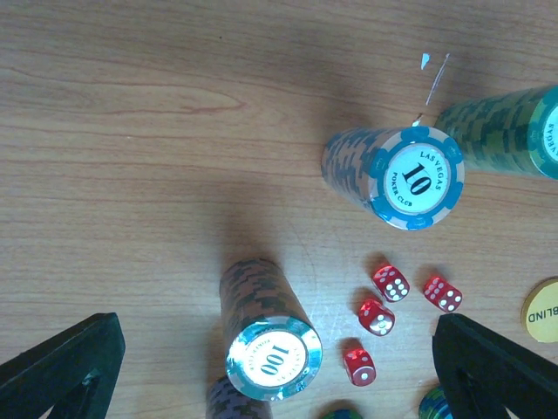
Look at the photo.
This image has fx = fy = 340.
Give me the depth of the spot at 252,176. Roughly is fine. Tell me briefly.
The distance between the lens and the spot at 252,176 is 19 cm.
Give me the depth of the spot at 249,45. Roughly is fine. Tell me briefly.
The distance between the lens and the spot at 249,45 is 17 cm.
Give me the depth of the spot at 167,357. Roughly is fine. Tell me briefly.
The distance between the lens and the spot at 167,357 is 20 cm.
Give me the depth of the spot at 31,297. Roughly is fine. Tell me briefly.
The distance between the lens and the spot at 31,297 is 18 cm.
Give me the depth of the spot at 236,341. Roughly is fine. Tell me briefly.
The distance between the lens and the spot at 236,341 is 13 cm.
